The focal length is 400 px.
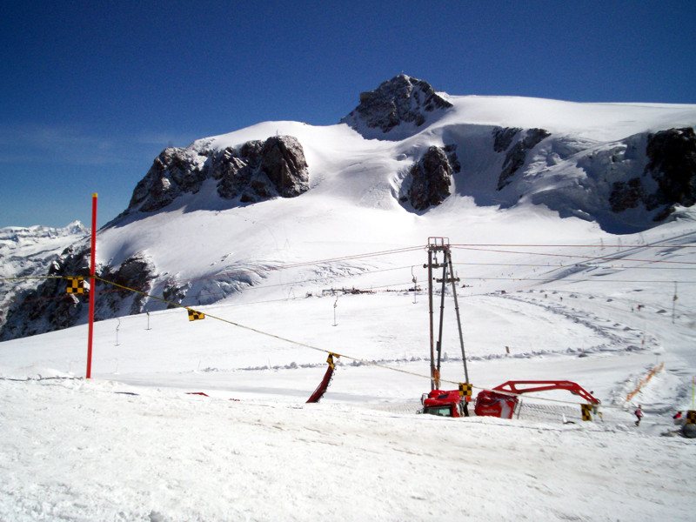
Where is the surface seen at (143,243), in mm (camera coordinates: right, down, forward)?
(-38035, -3311, 73625)

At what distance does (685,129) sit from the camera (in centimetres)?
6056

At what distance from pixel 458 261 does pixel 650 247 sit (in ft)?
63.6

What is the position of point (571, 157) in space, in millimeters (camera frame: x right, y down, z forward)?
(39317, -18164, 69875)

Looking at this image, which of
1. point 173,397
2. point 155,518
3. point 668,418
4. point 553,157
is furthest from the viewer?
point 553,157

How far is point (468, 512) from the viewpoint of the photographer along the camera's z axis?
14.8 feet

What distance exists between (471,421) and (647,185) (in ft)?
225

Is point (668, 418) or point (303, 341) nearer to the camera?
point (668, 418)

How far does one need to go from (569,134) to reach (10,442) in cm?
8802

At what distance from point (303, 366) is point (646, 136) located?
69.8 meters

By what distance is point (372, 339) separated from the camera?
25.6m

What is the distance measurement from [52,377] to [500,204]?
7448 cm

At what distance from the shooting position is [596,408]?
11.7 meters

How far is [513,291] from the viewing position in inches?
1415

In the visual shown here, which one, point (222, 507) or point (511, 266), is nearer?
point (222, 507)

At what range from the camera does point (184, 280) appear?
188 ft

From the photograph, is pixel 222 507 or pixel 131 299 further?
pixel 131 299

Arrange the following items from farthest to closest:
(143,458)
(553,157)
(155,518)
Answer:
(553,157) > (143,458) > (155,518)

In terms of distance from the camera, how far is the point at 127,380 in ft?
59.5

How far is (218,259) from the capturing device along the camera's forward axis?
60094 mm

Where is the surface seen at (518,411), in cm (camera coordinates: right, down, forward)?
(564, 498, 1315)

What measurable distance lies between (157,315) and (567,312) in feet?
106

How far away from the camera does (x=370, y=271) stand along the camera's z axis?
51688mm
